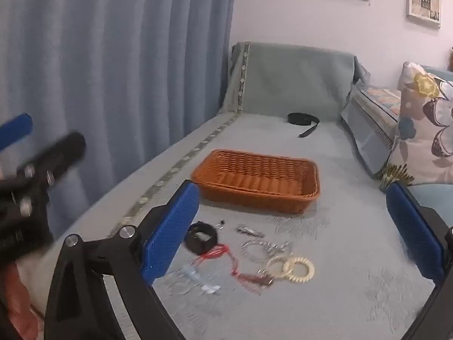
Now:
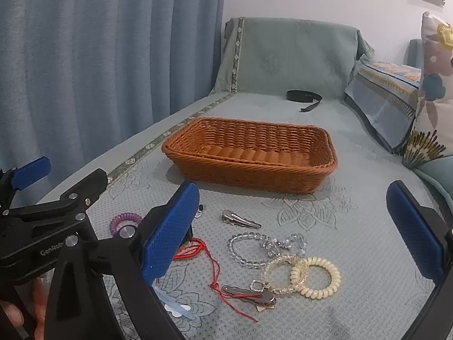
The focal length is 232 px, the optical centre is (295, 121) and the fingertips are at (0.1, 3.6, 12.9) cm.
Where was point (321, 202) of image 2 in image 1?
[307, 219]
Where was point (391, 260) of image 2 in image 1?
[354, 262]
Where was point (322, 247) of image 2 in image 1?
[305, 251]
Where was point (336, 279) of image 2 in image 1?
[312, 271]
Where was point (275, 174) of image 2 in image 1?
[274, 200]
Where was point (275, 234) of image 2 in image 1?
[274, 241]
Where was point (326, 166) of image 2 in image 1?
[311, 195]
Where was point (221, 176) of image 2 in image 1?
[235, 200]
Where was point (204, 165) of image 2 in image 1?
[223, 192]
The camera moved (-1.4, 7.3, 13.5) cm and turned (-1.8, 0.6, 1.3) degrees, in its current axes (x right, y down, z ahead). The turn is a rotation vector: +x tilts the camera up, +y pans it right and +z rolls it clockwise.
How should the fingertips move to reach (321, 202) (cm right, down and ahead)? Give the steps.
In image 1: (307, 219)
Lens distortion: small
With the camera's turn undone = (307, 219) rotated by (1.8, -0.6, -1.3) degrees = (307, 210)
Parallax in x = 307 - 321 = -14 px
Pixels from centre = 307 - 295 = 12 px
Depth = (focal length × move right - pixels from centre × move ahead) / parallax = (232 × (-1.4) - 12 × 13.5) / (-14) = (-324.8 - 162) / (-14) = -486.8 / (-14) = 34.8 cm
Right of the camera ≈ 4.1 cm
Down from the camera ≈ 12.8 cm
From the fingertips = (right, down, depth) - fingertips = (4.1, 12.8, 34.8) - (0.1, 3.6, 12.9) = (4.0, 9.2, 21.9) cm
If I closed now, would that point be between the fingertips? no
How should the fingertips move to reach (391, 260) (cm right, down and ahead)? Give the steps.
In image 1: (354, 262)
Lens distortion: too large to triangulate
Depth ≈ 23.6 cm
Right of the camera ≈ 12.3 cm
Down from the camera ≈ 17.7 cm
From the fingertips = (right, down, depth) - fingertips = (12.3, 17.7, 23.6) - (0.1, 3.6, 12.9) = (12.2, 14.1, 10.7) cm
If I closed now, would that point be between the fingertips? no
